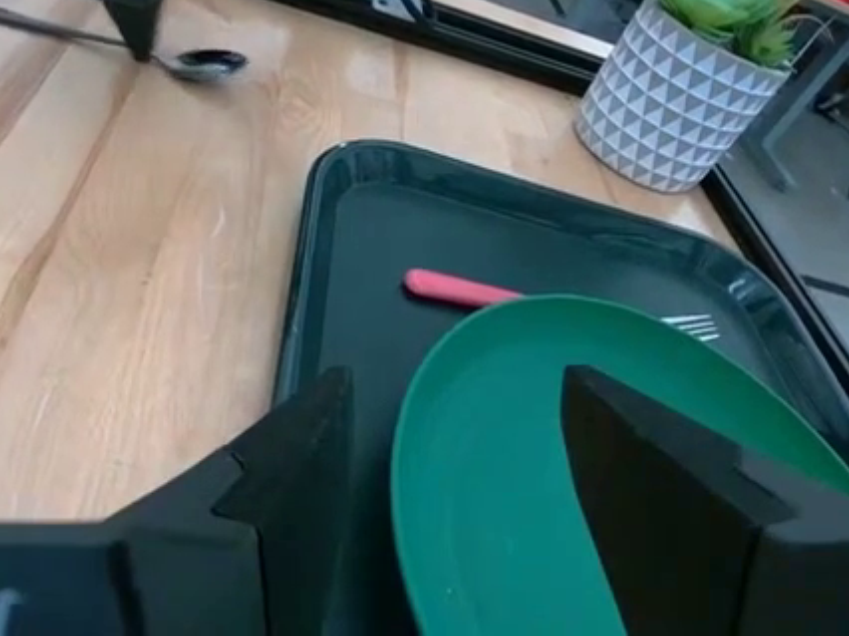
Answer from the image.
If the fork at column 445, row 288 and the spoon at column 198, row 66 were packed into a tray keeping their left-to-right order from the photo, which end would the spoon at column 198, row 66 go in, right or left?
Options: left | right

left

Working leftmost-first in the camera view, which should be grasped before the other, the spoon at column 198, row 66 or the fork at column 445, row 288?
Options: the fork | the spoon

the spoon

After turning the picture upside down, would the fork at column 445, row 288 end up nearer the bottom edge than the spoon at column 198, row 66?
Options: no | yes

no

